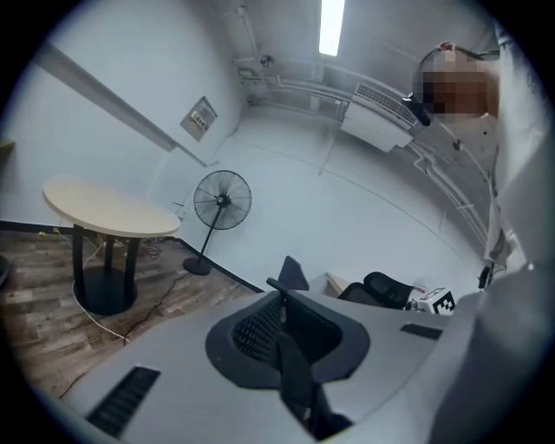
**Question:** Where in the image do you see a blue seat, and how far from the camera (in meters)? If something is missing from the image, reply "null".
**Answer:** null

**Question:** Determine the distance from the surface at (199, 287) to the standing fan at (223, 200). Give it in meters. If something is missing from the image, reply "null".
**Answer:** Roughly 1.10 m.

